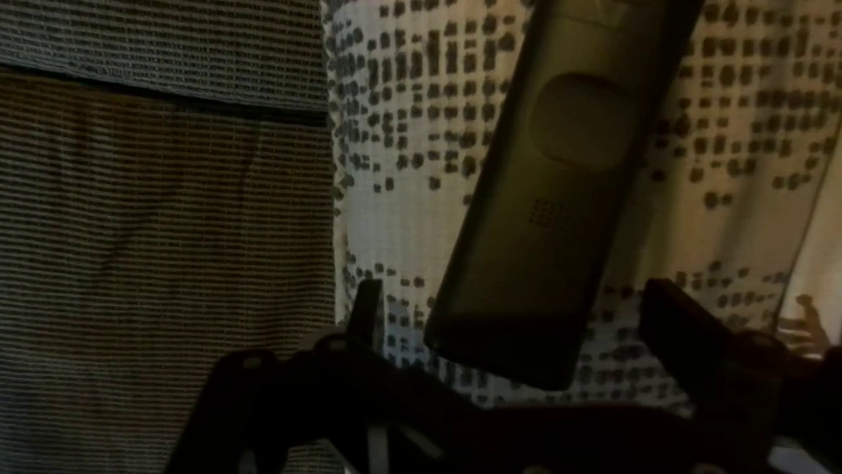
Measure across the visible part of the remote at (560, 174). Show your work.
True size ≈ 4.5 cm
Endpoints: (488, 150), (626, 197)
Size in the image = √((626 − 488)² + (197 − 150)²) = 146 px
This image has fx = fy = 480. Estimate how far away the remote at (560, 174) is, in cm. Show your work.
Depth = focal length × true size / size in the image = 480 × 4.5 / 146 = 14.8 cm
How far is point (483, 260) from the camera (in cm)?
15.3
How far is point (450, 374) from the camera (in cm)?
19.6
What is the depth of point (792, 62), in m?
0.166
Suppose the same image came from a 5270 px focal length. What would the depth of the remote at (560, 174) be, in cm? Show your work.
Depth = focal length × true size / size in the image = 5270 × 4.5 / 146 = 162.4 cm
